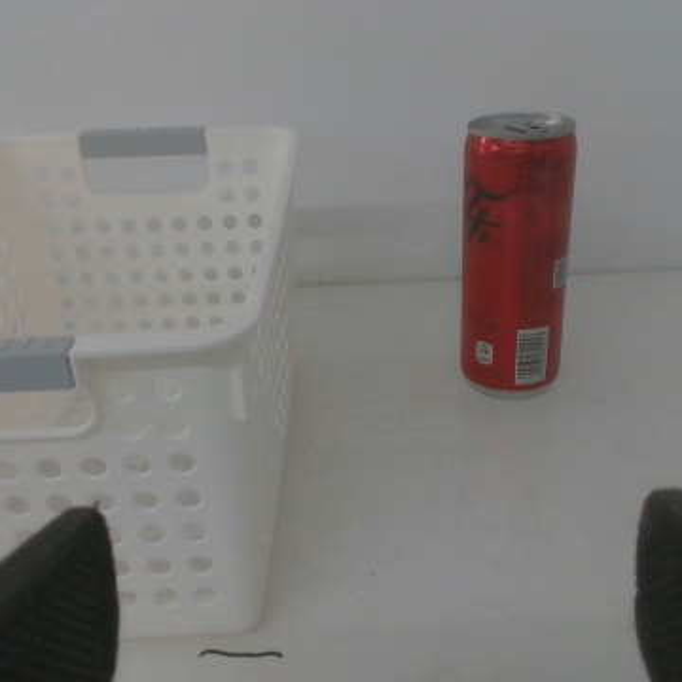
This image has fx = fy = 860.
Prompt: Is the can near [520, 160] to the gripper's left or to its right?
A. left
B. right
Response: B

Prompt: gripper pushed 8 in where it points... still short of the can near [520, 160]?
A. No
B. Yes
Response: B

